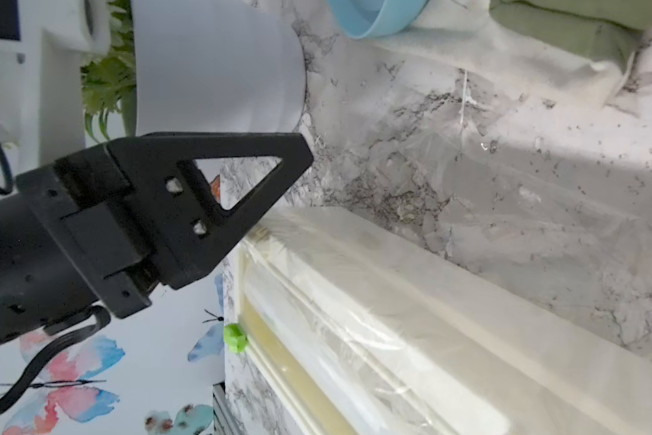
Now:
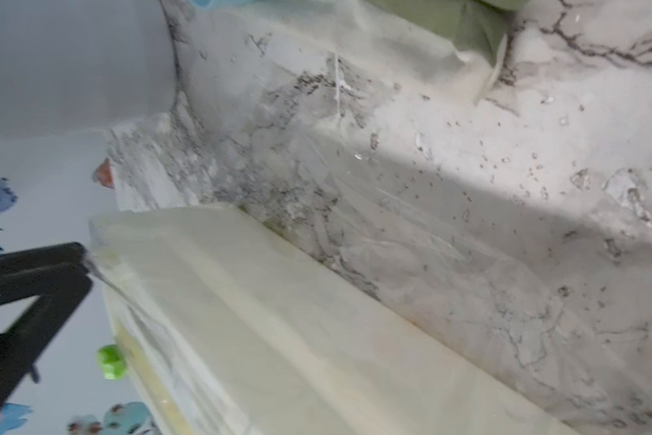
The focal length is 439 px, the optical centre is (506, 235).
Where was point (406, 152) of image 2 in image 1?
[524, 154]
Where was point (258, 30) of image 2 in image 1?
[393, 58]
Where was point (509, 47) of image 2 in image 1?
[635, 60]
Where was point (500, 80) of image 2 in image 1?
[624, 88]
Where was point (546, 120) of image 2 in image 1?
out of view
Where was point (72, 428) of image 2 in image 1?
[148, 422]
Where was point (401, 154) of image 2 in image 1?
[519, 155]
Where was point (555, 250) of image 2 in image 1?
out of view
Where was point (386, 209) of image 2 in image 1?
[498, 205]
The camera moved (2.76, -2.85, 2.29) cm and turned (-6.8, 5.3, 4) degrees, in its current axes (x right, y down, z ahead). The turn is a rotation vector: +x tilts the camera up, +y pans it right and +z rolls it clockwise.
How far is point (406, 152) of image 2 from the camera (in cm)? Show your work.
Same point in image 1: (524, 154)
Lens distortion: small
Corrected for the turn = (524, 154) rotated by (6.8, -5.3, -4) degrees = (476, 99)
Disparity in x = 476 - 406 = 70 px
Pixels from centre = 476 - 506 = -30 px
Depth = (focal length · move right - pixels from centre · move ahead) / disparity = (439 · 2.76 - (-30) · 2.29) / 70 = (1211.64 - (-68.7)) / 70 = 1280.34 / 70 = 18.3 cm
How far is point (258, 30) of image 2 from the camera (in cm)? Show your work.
Same point in image 1: (393, 58)
Lens distortion: small, but non-square pixels can throw off triangulation
Depth ≈ 23.9 cm
